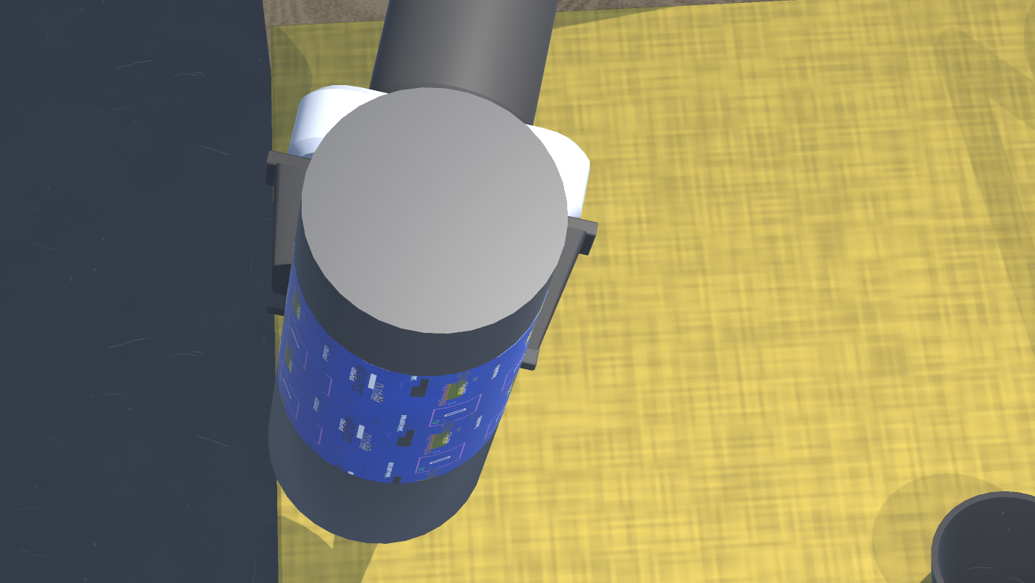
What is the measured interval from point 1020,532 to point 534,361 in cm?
30.5

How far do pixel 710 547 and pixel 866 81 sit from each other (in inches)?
11.65

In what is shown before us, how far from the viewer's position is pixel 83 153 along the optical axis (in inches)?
94.83

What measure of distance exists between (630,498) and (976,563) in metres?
0.169

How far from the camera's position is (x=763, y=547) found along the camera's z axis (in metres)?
1.347

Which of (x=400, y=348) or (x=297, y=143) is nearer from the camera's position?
(x=400, y=348)

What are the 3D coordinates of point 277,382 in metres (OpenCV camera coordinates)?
(-0.090, 0.034, 1.078)

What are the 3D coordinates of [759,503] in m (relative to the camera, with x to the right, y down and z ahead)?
(0.115, 0.101, 1.360)

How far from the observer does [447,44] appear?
1.101 metres

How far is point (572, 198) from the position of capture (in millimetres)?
1100

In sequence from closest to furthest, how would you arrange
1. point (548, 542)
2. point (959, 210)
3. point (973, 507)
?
point (973, 507) < point (548, 542) < point (959, 210)

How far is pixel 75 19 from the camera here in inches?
98.14

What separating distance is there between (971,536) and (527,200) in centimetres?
41.8

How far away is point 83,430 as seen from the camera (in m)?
2.252

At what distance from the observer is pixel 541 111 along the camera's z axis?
149.6cm

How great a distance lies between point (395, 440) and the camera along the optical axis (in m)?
1.021

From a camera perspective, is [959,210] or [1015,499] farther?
[959,210]
